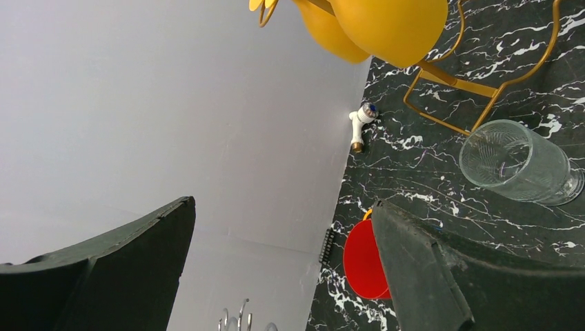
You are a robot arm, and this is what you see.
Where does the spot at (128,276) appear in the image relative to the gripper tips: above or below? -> below
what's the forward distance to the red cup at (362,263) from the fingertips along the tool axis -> 2.3in
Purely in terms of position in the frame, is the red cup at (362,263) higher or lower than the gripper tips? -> lower
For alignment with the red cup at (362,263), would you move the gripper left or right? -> right
